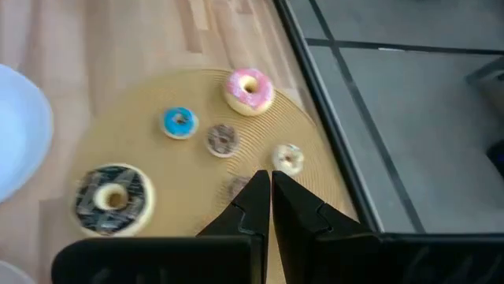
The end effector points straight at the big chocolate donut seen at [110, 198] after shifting one hundred sixty-six millimetres to the left and one hundred two millimetres down.
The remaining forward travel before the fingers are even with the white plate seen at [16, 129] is one hundred eighty-four millimetres.
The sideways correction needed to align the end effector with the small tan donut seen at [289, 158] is forty-six millimetres to the right.
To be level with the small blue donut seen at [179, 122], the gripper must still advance two hundred forty-two millimetres.
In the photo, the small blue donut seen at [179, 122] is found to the left of the gripper.
